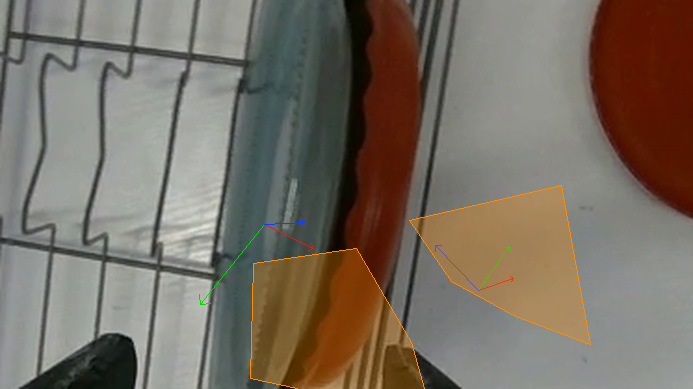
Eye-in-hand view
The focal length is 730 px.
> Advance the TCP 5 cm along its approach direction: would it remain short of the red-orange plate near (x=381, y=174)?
yes
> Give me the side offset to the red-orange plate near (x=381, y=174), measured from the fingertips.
Just about 3.5 cm right.
